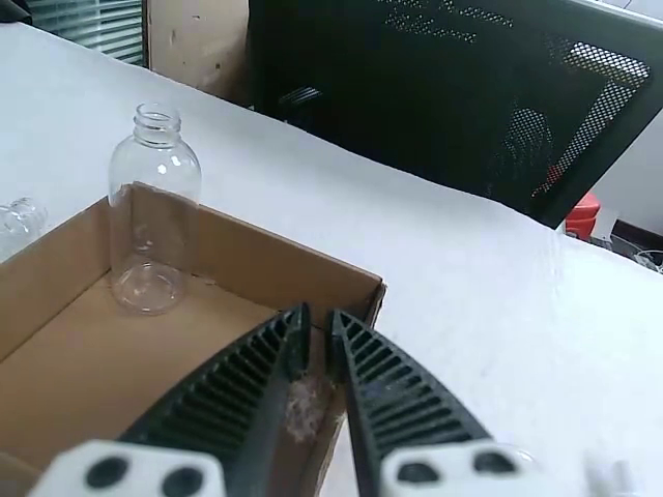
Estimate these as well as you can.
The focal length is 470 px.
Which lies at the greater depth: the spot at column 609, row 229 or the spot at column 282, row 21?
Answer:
The spot at column 609, row 229.
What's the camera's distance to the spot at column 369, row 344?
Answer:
It's about 0.118 m away.
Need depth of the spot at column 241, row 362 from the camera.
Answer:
It's 0.109 m away.
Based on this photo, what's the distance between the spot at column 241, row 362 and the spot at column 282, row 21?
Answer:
About 0.573 m apart.
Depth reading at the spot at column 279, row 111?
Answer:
That's 0.689 m.
